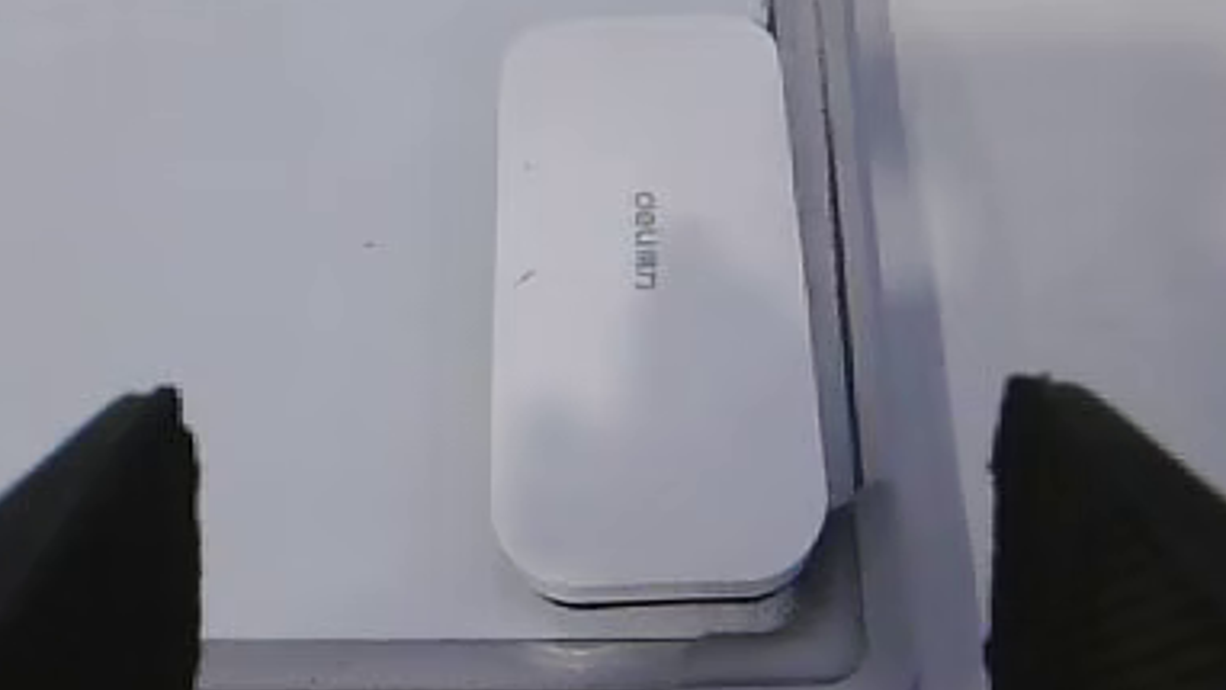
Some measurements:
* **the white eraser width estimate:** 6 centimeters.
